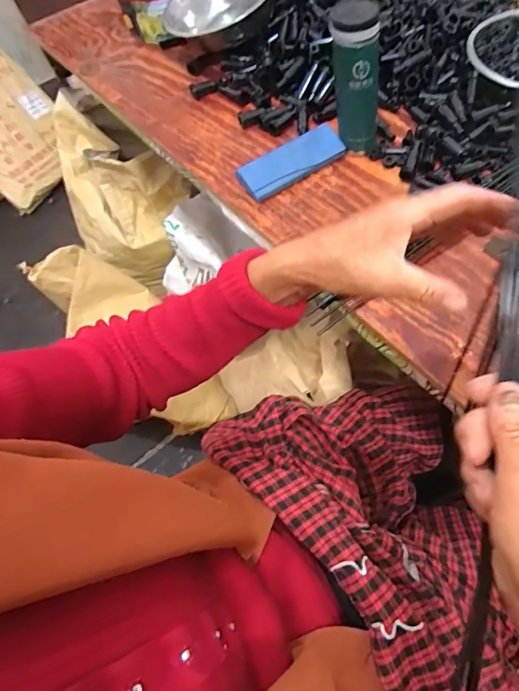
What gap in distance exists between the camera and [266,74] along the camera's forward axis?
730 millimetres

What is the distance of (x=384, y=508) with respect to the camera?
22.36 inches

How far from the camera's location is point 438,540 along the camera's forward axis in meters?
0.526

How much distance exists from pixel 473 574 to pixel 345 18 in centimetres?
69.1

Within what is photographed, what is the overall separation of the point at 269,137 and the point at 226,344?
0.481 m

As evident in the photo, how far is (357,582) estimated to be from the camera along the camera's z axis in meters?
0.415

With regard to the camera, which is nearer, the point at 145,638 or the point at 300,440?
the point at 145,638

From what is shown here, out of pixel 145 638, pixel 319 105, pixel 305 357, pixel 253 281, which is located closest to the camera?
pixel 145 638

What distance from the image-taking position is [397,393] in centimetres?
65.9

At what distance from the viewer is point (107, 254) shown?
131.3 cm

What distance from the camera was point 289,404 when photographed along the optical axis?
58.0 cm

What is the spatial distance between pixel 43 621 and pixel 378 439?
45.7 cm

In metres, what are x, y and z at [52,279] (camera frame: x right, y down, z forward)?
(-0.505, -0.181, 1.224)

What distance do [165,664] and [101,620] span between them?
0.040 m

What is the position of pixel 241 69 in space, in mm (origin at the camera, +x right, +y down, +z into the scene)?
(-16, -514, 783)

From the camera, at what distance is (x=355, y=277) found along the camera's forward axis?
280 mm

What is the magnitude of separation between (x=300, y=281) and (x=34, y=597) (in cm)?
22.5

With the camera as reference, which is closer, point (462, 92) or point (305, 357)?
point (462, 92)

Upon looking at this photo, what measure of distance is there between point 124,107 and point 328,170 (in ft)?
1.444

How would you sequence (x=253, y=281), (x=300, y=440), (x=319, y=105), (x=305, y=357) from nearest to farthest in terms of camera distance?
1. (x=253, y=281)
2. (x=300, y=440)
3. (x=319, y=105)
4. (x=305, y=357)

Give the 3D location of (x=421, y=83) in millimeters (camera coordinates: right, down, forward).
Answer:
(266, -418, 621)

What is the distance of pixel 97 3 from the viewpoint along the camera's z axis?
1082mm

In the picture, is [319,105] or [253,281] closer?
[253,281]
